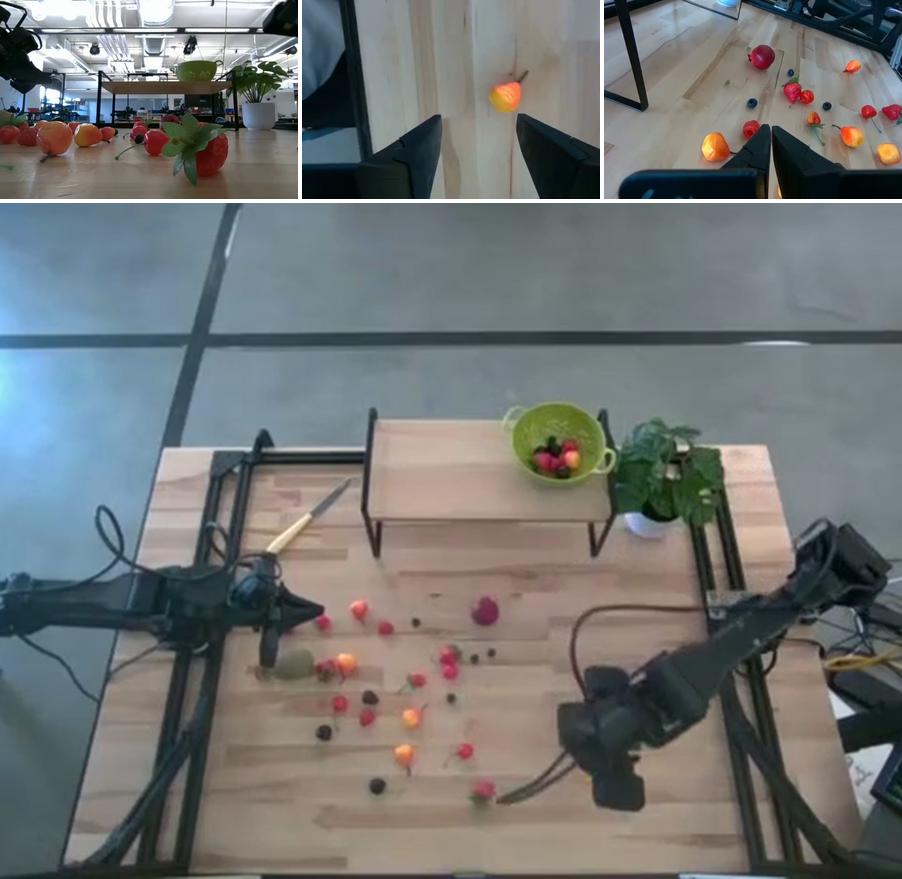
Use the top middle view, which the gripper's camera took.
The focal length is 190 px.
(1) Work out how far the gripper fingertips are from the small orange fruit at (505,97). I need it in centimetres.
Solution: 8.0
